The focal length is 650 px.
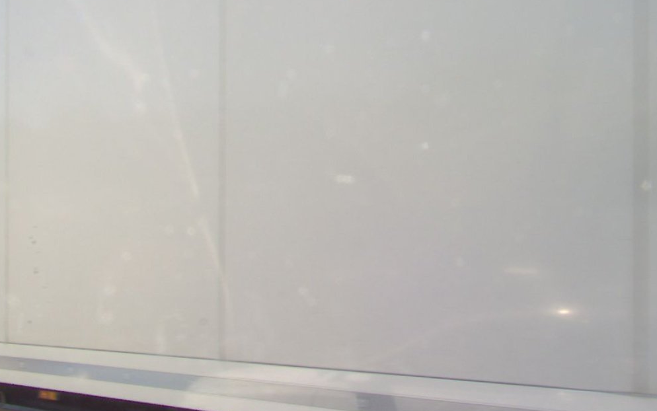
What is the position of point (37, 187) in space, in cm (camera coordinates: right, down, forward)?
(-110, -5, 257)

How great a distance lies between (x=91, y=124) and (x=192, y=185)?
55 centimetres

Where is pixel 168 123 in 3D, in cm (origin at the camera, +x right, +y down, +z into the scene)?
(-52, -24, 217)

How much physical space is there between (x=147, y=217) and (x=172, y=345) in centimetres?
42

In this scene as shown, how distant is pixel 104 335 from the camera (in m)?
2.26

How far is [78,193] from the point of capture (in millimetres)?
2433

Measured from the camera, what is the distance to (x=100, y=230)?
92.1 inches

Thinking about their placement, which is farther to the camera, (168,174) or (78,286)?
(78,286)

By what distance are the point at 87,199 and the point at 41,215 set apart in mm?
262

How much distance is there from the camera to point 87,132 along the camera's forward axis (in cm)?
243

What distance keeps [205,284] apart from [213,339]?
167 mm

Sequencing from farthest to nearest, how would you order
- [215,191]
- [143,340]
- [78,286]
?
1. [78,286]
2. [143,340]
3. [215,191]

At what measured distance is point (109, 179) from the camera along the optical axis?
7.66 ft

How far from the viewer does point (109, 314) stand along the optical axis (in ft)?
7.42

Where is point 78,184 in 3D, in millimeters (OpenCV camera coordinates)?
(-900, -62, 2436)

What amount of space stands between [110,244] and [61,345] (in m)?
0.44

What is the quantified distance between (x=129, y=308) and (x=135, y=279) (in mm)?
94

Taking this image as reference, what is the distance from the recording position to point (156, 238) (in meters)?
2.18

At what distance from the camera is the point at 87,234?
2379mm

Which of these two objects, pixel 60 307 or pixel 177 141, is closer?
pixel 177 141

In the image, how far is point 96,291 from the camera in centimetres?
232

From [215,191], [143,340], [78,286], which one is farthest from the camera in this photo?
[78,286]
